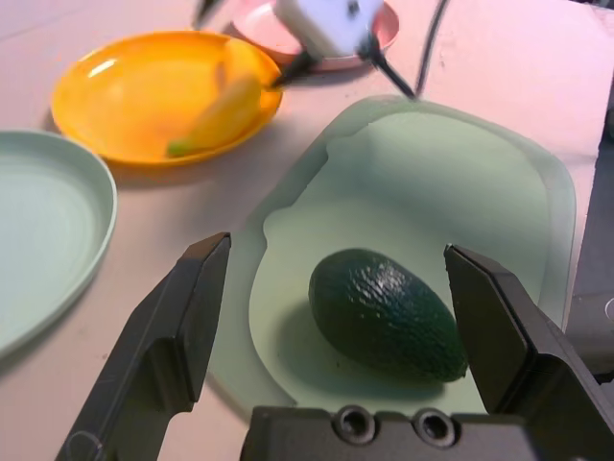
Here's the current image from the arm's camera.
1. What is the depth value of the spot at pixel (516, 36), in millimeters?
about 463 millimeters
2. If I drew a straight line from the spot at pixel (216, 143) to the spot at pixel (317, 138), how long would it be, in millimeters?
about 89 millimeters
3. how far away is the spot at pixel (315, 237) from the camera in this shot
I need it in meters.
about 0.271 meters
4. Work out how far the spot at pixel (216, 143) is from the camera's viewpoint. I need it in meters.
about 0.314 meters
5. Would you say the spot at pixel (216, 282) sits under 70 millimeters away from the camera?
no
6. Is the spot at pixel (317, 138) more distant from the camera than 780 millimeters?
no
